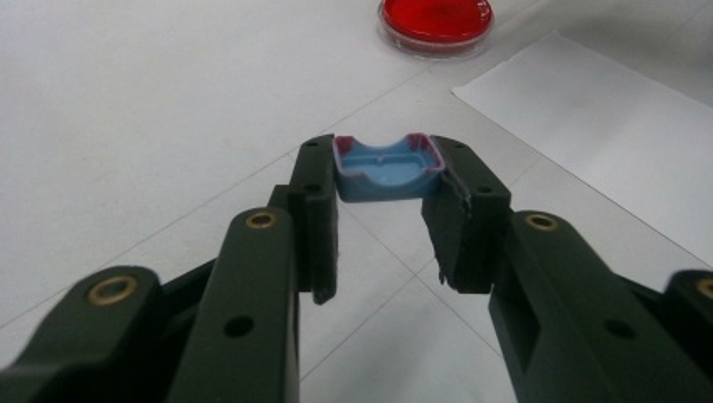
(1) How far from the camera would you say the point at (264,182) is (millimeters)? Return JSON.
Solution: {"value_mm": 183}
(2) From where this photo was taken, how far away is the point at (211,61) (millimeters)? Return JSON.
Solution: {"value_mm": 239}
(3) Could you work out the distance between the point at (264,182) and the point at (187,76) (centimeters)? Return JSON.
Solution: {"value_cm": 10}
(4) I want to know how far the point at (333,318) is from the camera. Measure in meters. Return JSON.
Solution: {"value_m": 0.14}
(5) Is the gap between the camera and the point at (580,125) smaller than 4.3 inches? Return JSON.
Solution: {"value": false}
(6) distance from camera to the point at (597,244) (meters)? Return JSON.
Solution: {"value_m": 0.16}
